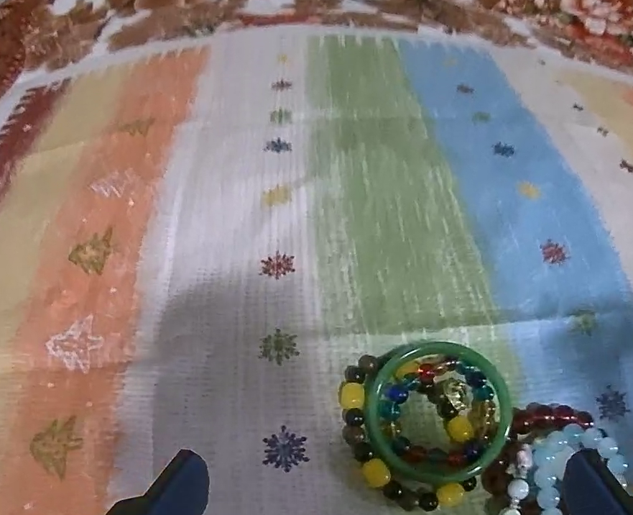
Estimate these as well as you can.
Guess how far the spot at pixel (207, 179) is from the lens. Approximately 13.0 inches
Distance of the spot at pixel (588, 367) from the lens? Approximately 8.9 inches
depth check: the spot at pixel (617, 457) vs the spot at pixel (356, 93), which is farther The spot at pixel (356, 93)
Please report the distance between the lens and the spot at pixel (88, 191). Approximately 13.0 inches
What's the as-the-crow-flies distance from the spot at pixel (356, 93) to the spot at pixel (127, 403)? Approximately 13.4 inches
